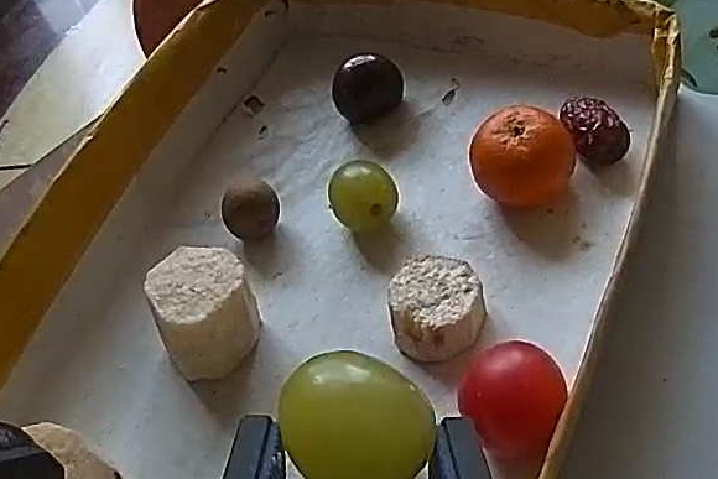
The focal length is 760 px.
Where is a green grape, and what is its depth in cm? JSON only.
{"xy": [354, 421], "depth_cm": 11.1}
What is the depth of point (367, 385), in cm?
11.5
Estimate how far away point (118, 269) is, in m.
0.29
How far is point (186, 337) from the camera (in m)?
0.23
